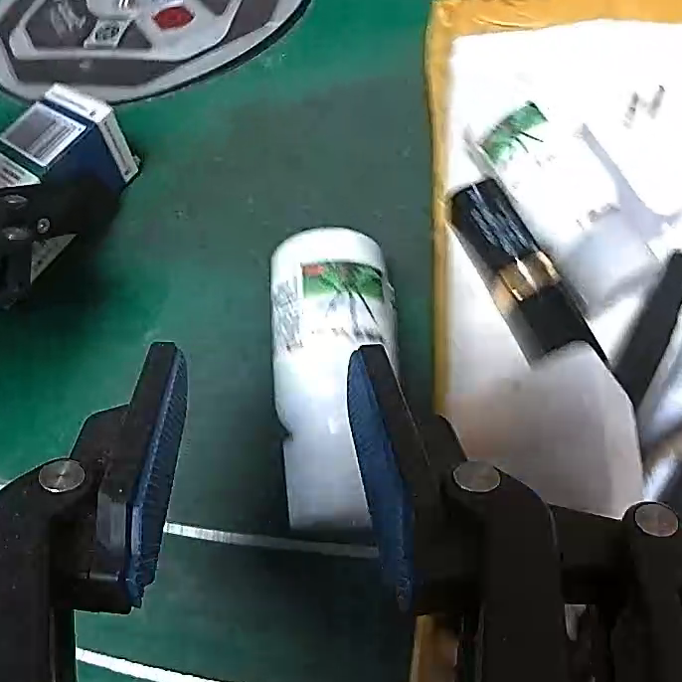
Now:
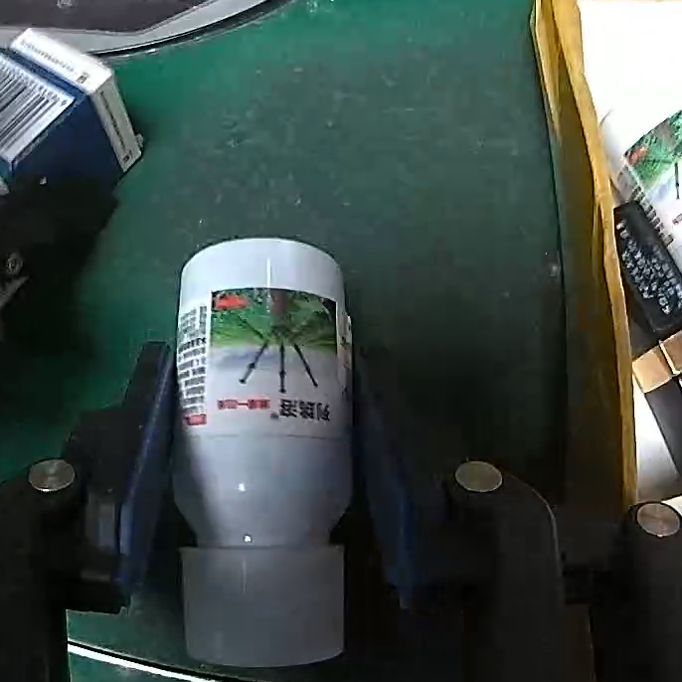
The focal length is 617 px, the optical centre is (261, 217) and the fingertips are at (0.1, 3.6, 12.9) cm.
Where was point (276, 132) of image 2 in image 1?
[239, 153]
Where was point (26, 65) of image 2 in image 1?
[54, 107]
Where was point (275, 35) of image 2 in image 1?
[240, 84]
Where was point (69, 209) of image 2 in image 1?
[86, 203]
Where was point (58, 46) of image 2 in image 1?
[76, 94]
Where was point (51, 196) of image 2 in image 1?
[71, 187]
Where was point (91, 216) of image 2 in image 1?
[103, 209]
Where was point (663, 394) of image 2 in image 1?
[514, 315]
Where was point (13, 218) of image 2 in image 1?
[45, 196]
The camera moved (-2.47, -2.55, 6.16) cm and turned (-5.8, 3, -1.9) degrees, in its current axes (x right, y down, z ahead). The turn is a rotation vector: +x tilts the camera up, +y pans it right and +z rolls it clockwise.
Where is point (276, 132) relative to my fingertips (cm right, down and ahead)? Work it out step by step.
Same point in image 1: (239, 153)
Lens distortion: small
Without the rotation = (239, 153) rotated by (5.8, -3, 1.9) degrees = (209, 87)
Parallax in x = 209 − 276 = -67 px
Pixels from centre = 209 − 261 = -52 px
Depth = (focal length × move right − pixels from centre × move ahead) / parallax = (617 × (-2.47) − (-52) × 6.16) / (-67) = (-1523.99 − (-320.32)) / (-67) = -1203.67 / (-67) = 18.0 cm
Right of the camera = (x − centre x) × depth / focal length = (276 − 261) × 18.0 / 617 = 0.4 cm
Down from the camera = (y − centre y) × depth / focal length = (132 − 217) × 18.0 / 617 = -2.5 cm
Offset = (right, down, depth) − fingertips = (0.4, -2.5, 18.0) − (0.1, 3.6, 12.9) = (0.3, -6.1, 5.1) cm
Would the fingertips close on that exact spot? no
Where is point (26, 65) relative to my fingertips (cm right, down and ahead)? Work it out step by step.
Same point in image 1: (54, 107)
Lens distortion: too large to triangulate
Depth by eye ≈ 14.3 cm
Right of the camera ≈ -5.9 cm
Down from the camera ≈ -3.8 cm
Offset = (right, down, depth) − fingertips = (-5.9, -3.8, 14.3) − (0.1, 3.6, 12.9) = (-6.0, -7.4, 1.4) cm
Would the fingertips close on that exact spot? no
